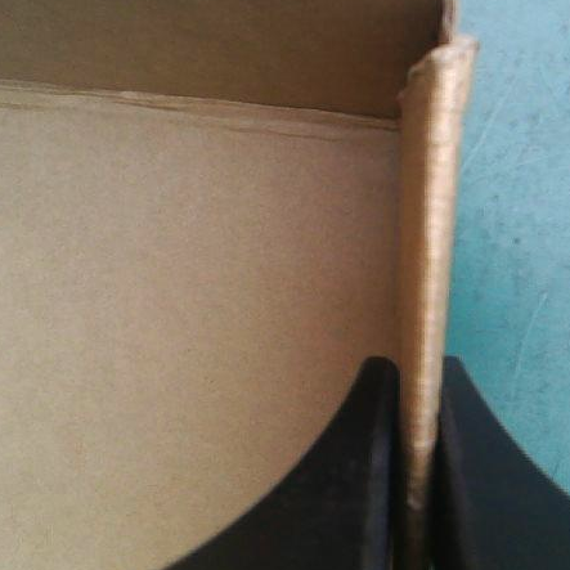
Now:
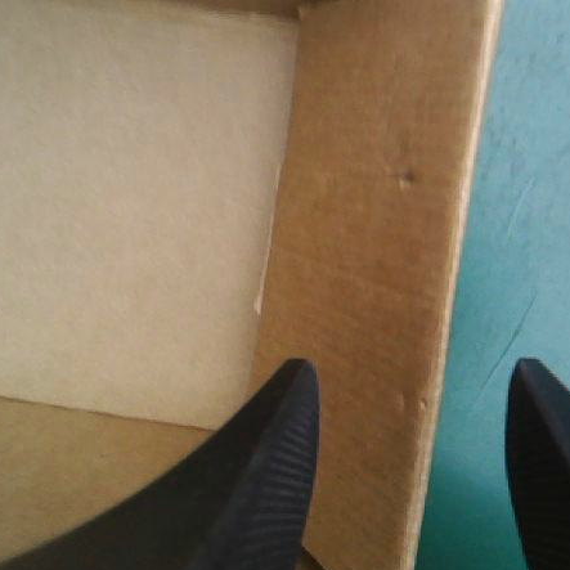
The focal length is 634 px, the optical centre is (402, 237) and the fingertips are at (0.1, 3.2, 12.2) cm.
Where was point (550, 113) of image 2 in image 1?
[563, 199]
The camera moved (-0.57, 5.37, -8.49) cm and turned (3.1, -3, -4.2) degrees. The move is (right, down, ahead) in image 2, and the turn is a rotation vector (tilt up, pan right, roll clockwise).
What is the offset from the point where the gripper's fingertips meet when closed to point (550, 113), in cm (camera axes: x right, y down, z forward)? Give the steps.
Same point in image 1: (563, 199)
Lens distortion: small
Corrected for the turn = (563, 199) rotated by (-3.1, 3, 4.2) degrees = (600, 246)
Disparity in y = 246 − 113 = 133 px
Pixels from centre = 246 − 237 = 9 px
Depth = (focal length × move down − pixels from centre × move ahead) / disparity = (634 × 5.37 − 9 × (-8.49)) / 133 = (3404.58 − (-76.41)) / 133 = 3480.99 / 133 = 26.2 cm
Right of the camera = (x − centre x) × depth / focal length = (550 − 402) × 26.2 / 634 = 6.1 cm
Down from the camera = (y − centre y) × depth / focal length = (113 − 237) × 26.2 / 634 = -5.1 cm
From the fingertips = (right, down, depth) − fingertips = (6.1, -5.1, 26.2) − (0.1, 3.2, 12.2) = (6.0, -8.3, 14.0) cm
Between the fingers? no
